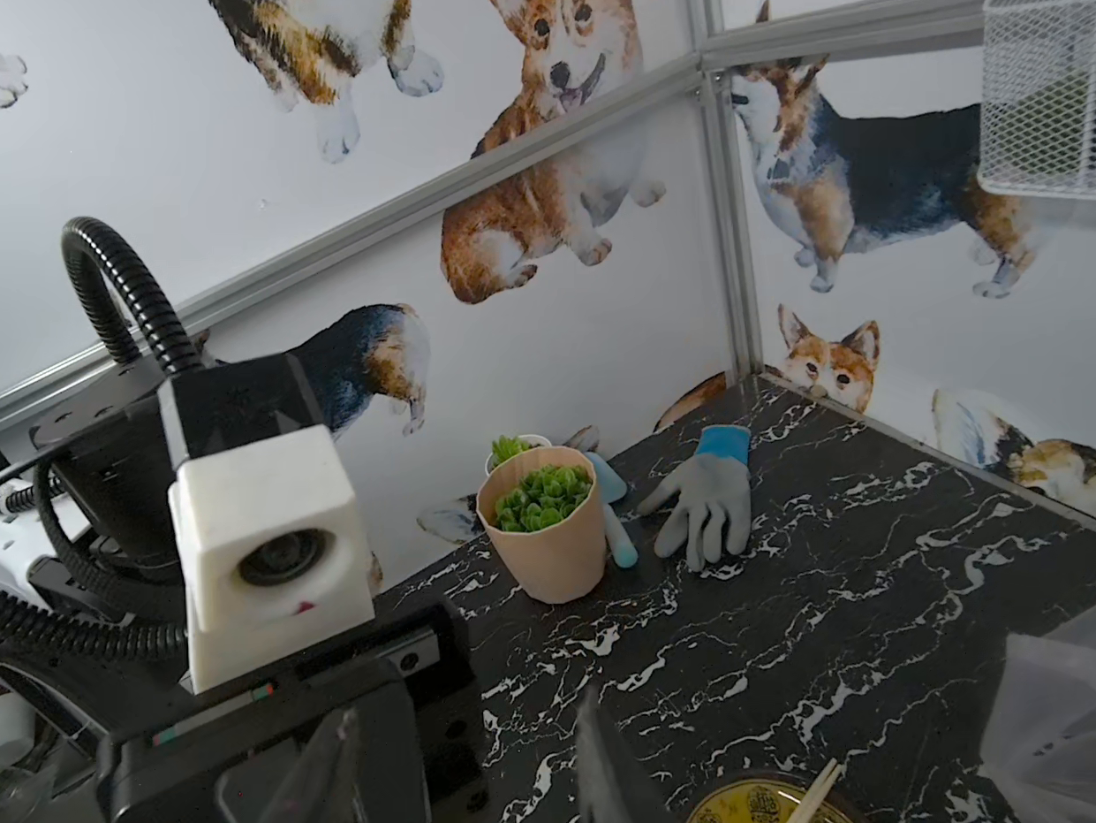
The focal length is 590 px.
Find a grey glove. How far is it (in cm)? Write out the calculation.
Location: (713, 477)
Edge pixels: (642, 500), (749, 498)
Size in the image = √((749 − 642)² + (500 − 498)²) = 107 px
Actual size ≈ 12.0 cm
Depth = focal length × actual size / size in the image = 590 × 12.0 / 107 = 66.2 cm
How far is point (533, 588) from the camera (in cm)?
66.9
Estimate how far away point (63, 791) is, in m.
0.711
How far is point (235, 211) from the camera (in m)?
0.619
